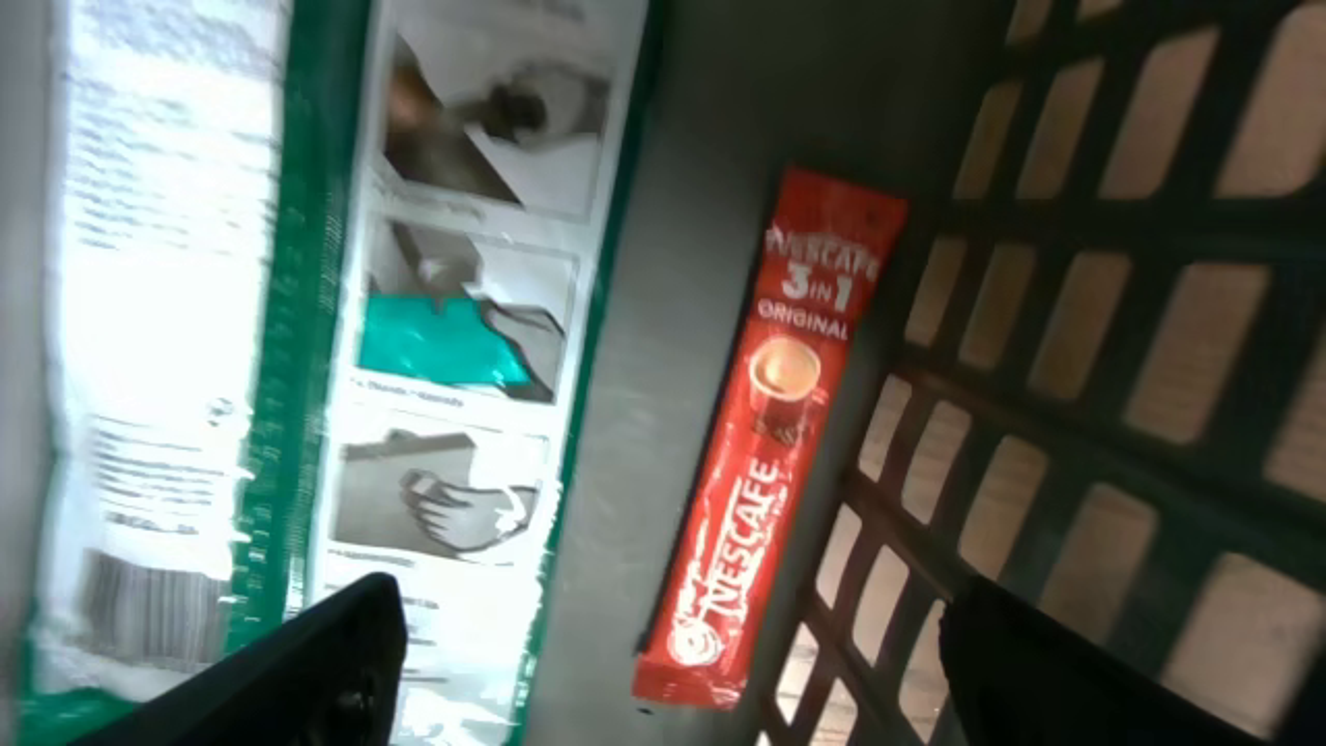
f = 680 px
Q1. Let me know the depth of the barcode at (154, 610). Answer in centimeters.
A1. I'd estimate 18.3 cm.

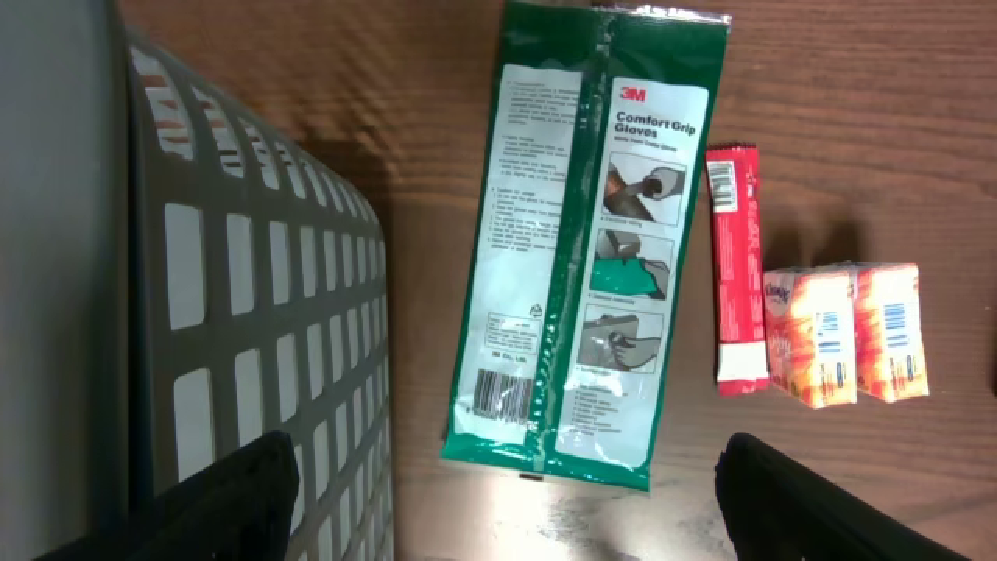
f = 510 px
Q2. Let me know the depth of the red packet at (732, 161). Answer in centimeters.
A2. I'd estimate 31.5 cm.

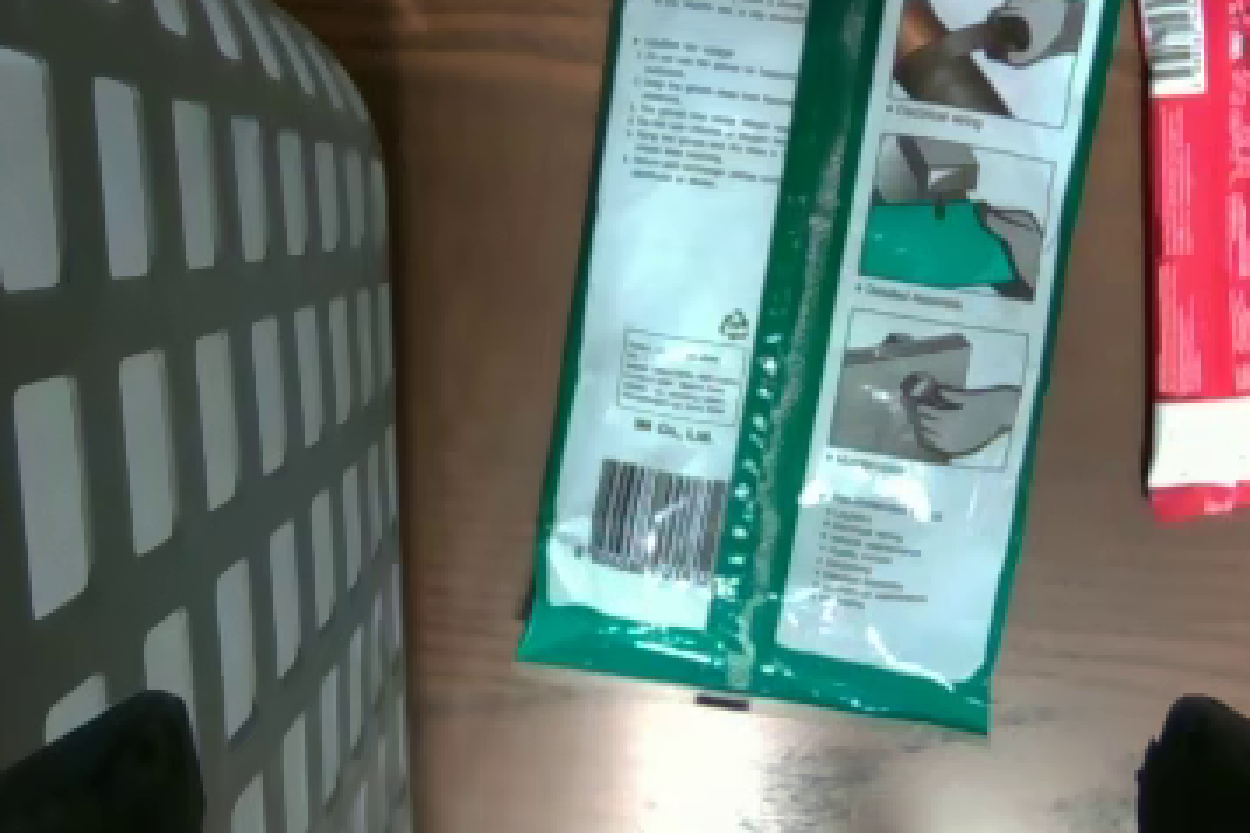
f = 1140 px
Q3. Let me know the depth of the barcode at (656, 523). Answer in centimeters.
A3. I'd estimate 32.3 cm.

